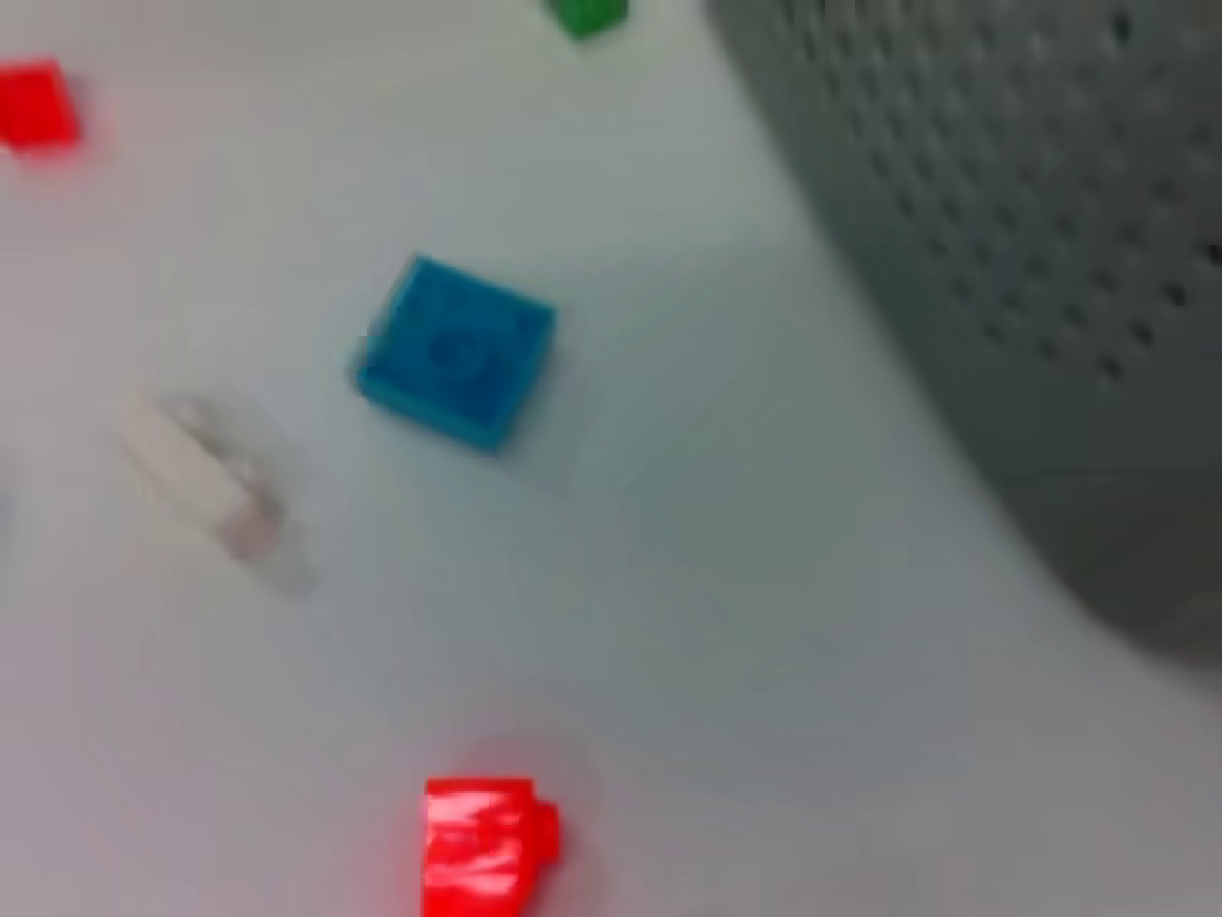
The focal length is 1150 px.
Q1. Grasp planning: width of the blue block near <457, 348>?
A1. about 0.033 m

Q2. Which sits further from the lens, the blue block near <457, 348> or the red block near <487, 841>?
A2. the blue block

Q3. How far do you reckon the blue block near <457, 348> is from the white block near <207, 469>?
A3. about 0.052 m

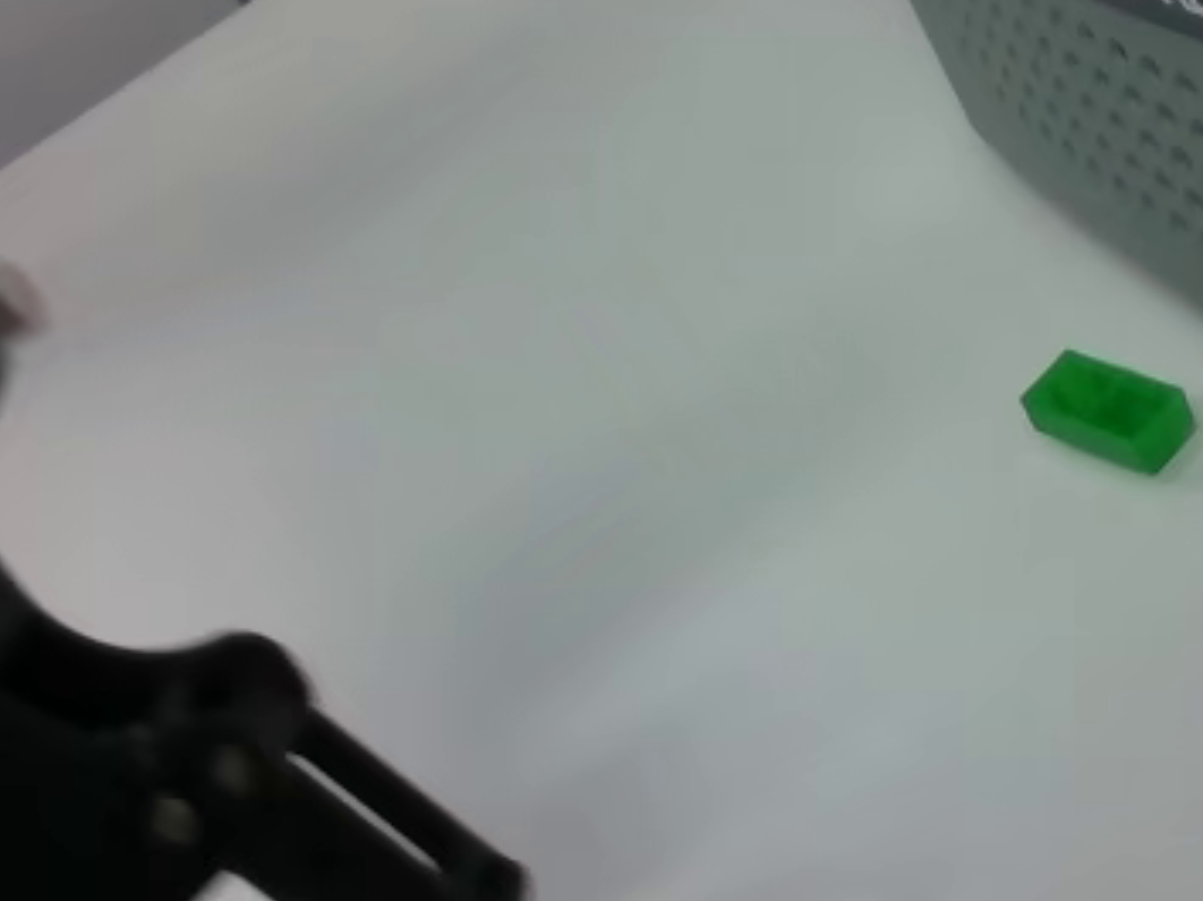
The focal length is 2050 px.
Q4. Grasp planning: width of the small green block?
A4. about 0.019 m

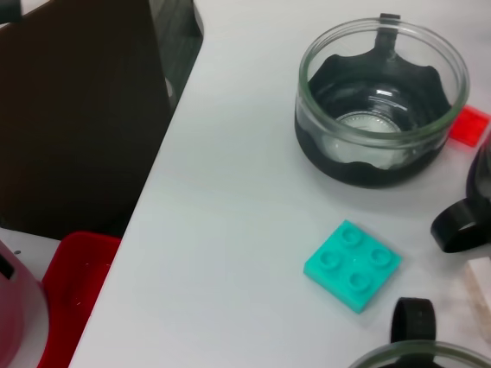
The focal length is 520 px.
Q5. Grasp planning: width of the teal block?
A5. about 0.030 m

